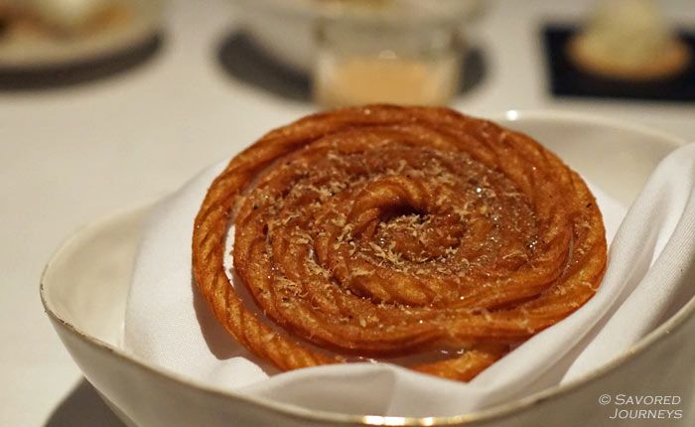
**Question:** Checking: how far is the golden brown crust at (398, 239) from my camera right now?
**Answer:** 37.8 centimeters

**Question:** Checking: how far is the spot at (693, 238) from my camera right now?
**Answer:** 36.5 centimeters

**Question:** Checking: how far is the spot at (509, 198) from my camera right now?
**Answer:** 39.3 centimeters

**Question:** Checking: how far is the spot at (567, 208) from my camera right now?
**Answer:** 38.6 centimeters

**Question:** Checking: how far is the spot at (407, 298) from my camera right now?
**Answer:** 35.8 centimeters

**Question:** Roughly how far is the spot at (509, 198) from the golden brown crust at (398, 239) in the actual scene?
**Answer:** 4.2 centimeters

